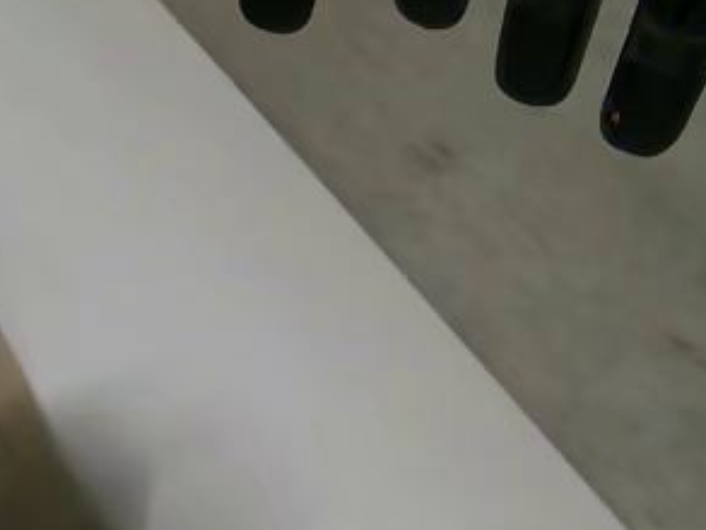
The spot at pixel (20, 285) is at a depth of 0.34 m.
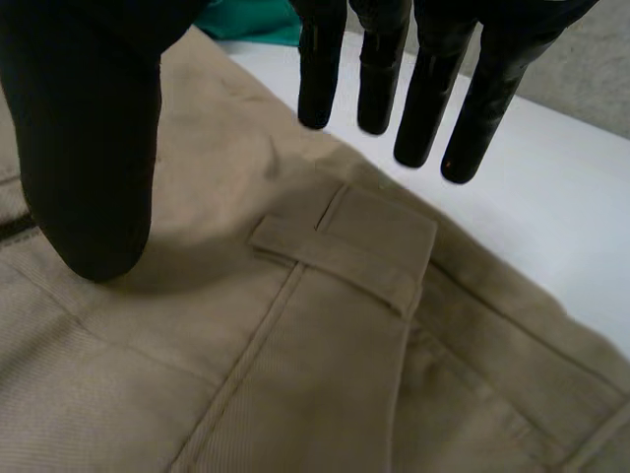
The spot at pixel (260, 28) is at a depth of 0.45 m.
